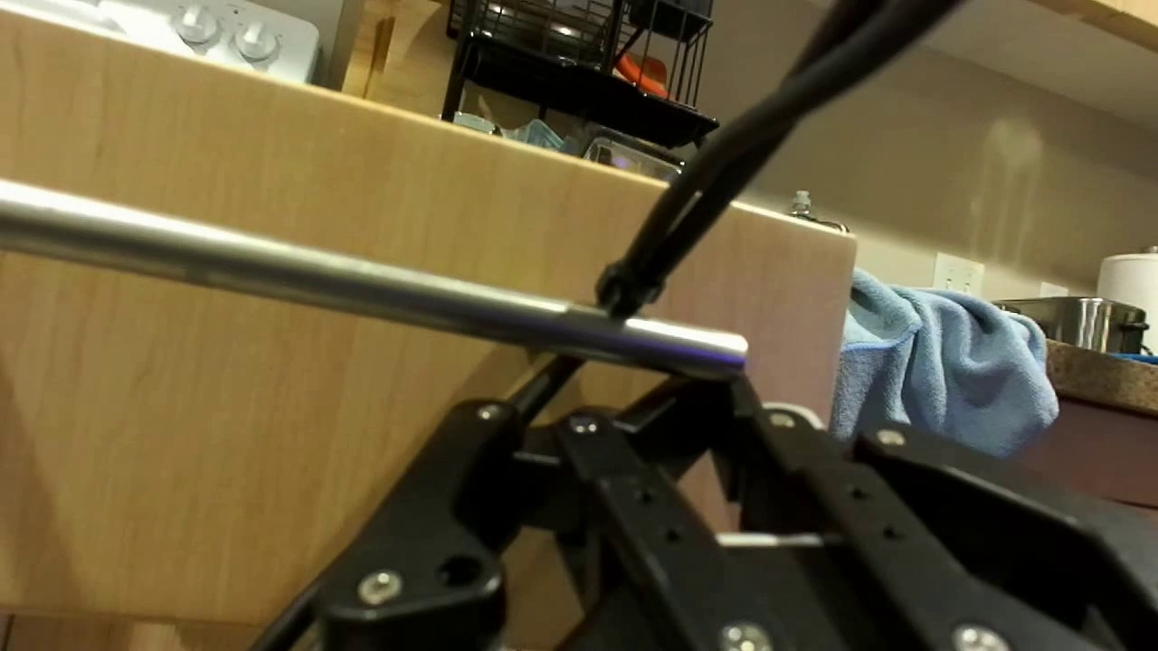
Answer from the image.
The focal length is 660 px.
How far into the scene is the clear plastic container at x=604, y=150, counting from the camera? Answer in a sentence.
The camera sees the clear plastic container at x=604, y=150 at a depth of 0.612 m.
